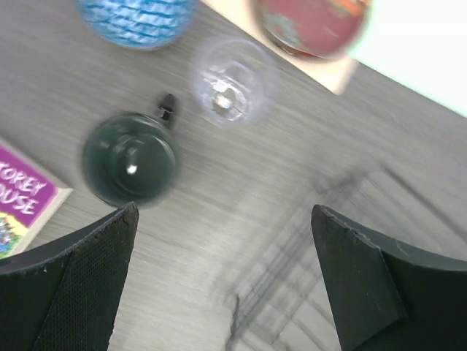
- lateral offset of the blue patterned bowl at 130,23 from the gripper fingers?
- 10.3 cm left
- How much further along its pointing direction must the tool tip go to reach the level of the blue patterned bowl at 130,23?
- 23.0 cm
